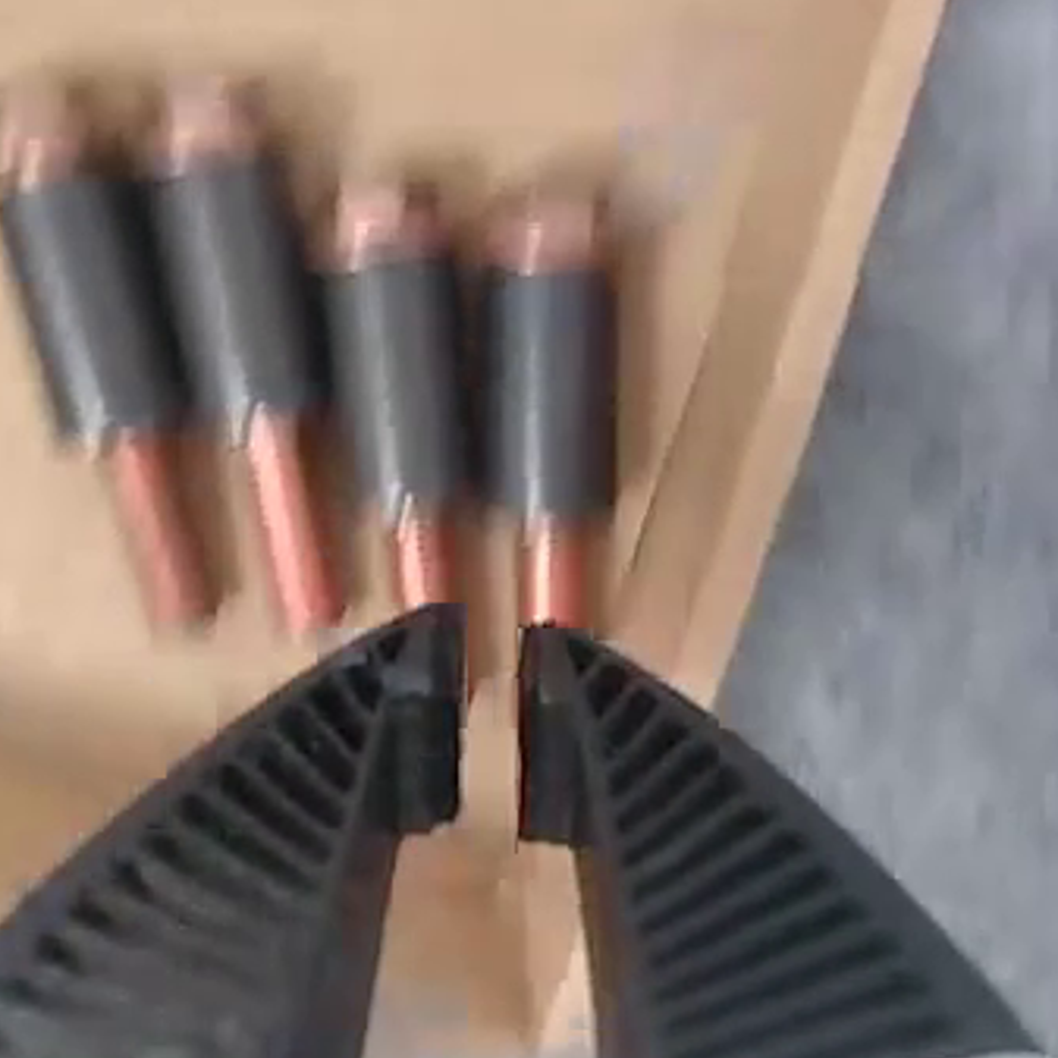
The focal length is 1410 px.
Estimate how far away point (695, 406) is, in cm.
19.0
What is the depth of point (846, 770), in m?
0.199
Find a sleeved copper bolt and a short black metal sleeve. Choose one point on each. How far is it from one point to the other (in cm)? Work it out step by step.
Sleeved copper bolt: pixel (550, 302), depth: about 17.3 cm
Short black metal sleeve: pixel (76, 237), depth: about 17.0 cm
Offset in the image plane: about 5.7 cm
Depth offset = 17.3 - 17.0 = 0.3 cm
Straight-line distance = sqrt(offset in the image plane^2 + depth offset^2) = sqrt(5.7^2 + 0.3^2) = 5.7 cm
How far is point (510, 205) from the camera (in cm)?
19.0
